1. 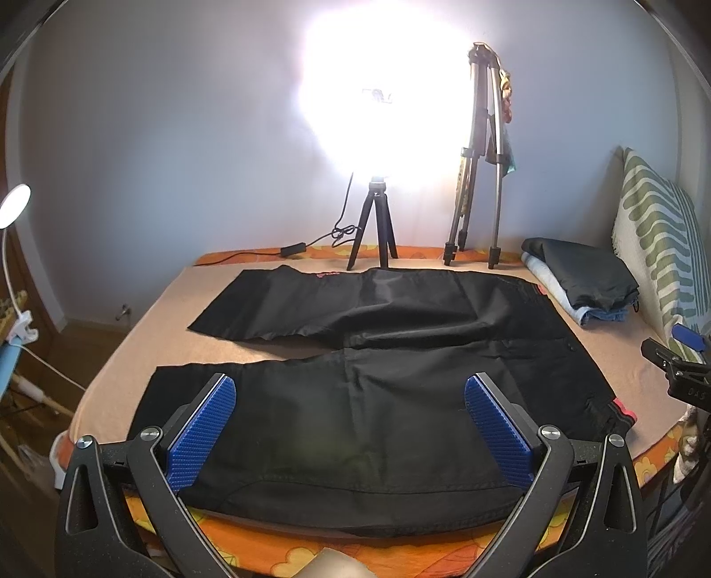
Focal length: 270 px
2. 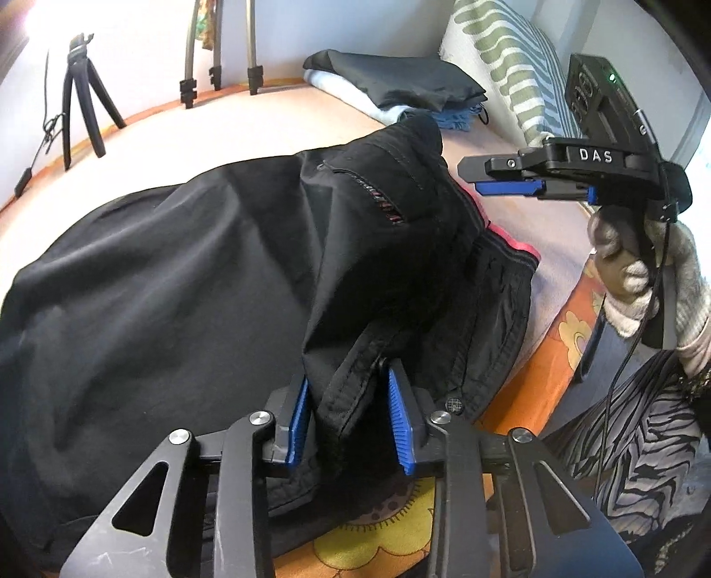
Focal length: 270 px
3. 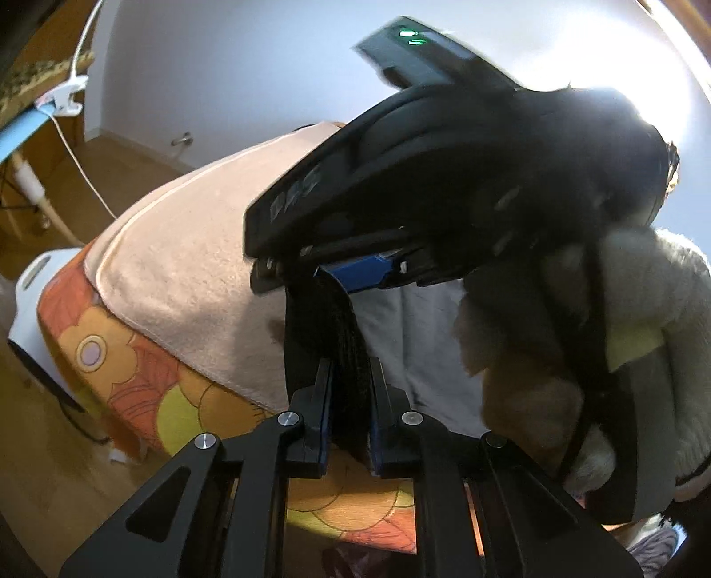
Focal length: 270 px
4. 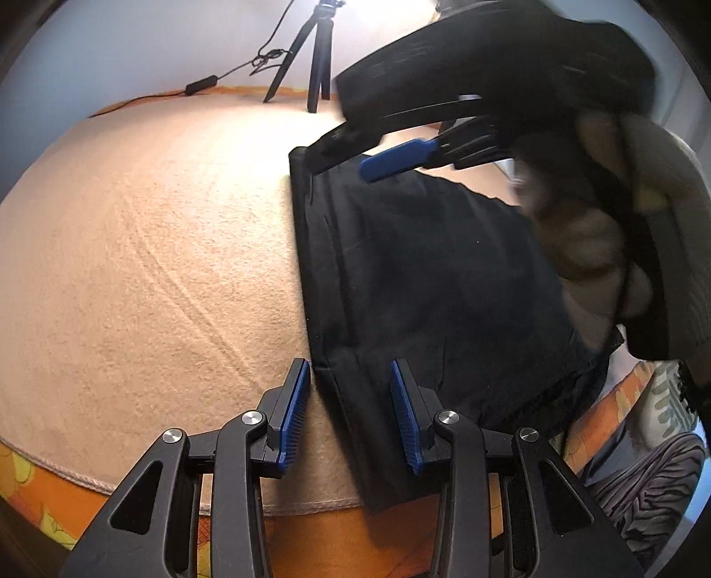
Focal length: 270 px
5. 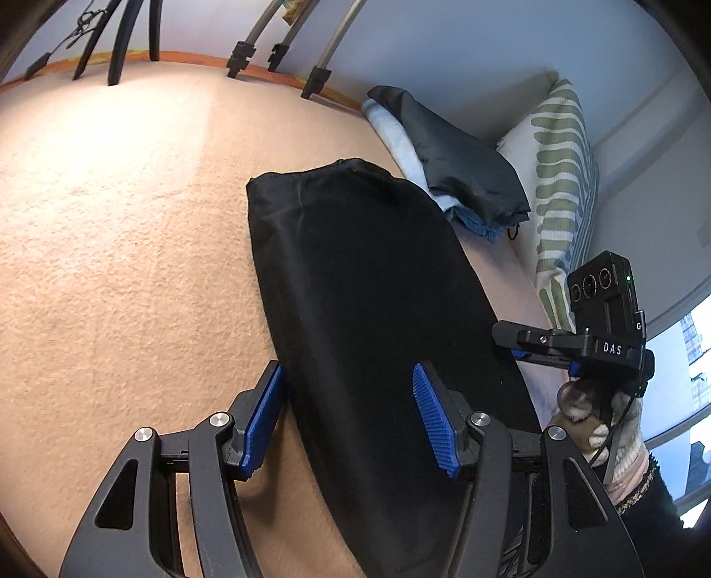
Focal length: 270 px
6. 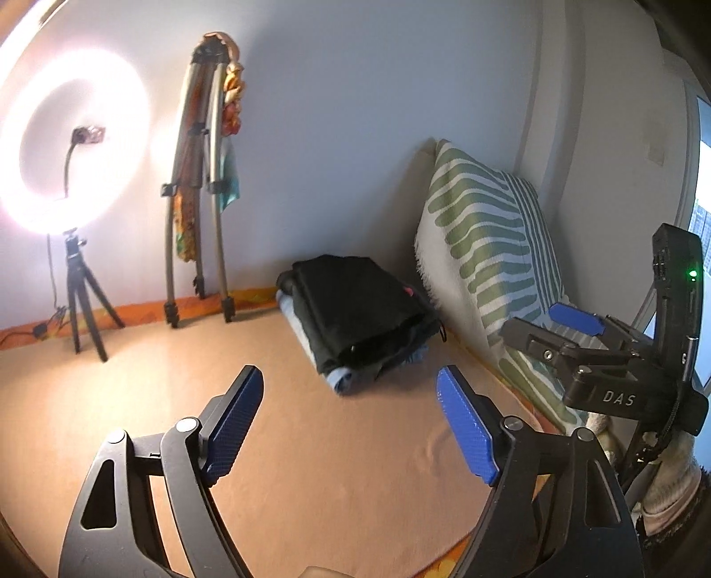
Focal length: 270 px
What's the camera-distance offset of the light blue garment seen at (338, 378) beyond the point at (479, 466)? 0.309 meters.
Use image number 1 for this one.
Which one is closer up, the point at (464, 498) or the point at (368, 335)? The point at (464, 498).
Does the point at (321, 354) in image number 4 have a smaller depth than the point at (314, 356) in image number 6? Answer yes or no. Yes.
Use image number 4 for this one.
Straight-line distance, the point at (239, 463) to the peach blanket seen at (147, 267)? 0.123 meters.
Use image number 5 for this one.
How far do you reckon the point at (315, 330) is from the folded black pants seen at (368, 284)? 0.051 meters.
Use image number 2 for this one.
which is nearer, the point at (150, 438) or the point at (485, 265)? The point at (150, 438).
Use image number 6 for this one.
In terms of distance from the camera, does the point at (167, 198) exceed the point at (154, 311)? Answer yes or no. No.
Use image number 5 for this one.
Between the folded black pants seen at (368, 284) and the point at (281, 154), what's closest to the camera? The folded black pants seen at (368, 284).
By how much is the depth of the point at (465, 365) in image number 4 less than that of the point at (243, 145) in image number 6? 0.237 meters.
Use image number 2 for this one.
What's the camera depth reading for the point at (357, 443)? 0.107 meters.
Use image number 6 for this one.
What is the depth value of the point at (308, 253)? 0.584 meters.
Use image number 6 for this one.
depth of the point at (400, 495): 0.278 meters.
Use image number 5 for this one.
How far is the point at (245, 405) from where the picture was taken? 0.084 meters.
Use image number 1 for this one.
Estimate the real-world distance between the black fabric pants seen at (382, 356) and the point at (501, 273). 0.364 meters.
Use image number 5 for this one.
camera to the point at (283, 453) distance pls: 0.106 meters.
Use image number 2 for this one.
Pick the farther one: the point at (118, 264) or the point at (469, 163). The point at (469, 163).
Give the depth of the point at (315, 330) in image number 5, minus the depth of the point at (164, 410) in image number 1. -0.130 meters.
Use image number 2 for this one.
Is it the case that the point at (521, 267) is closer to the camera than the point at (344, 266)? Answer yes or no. No.
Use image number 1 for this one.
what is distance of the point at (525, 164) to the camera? 0.502 meters.
